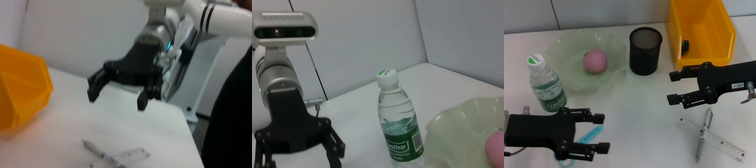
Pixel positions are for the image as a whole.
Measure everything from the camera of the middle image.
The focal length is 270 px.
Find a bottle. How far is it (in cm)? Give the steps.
Position in the image: (401, 126)
Edges: (381, 126), (416, 116)
Size in pixels = sqrt((416 - 381)**2 + (126 - 116)**2) = 36 px
Physical size ~ 5.8 cm
Distance = focal length * physical size / size in pixels = 270 * 5.8 / 36 = 43.5 cm
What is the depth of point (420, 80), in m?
0.795
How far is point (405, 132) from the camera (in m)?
0.423
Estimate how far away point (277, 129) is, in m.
0.343
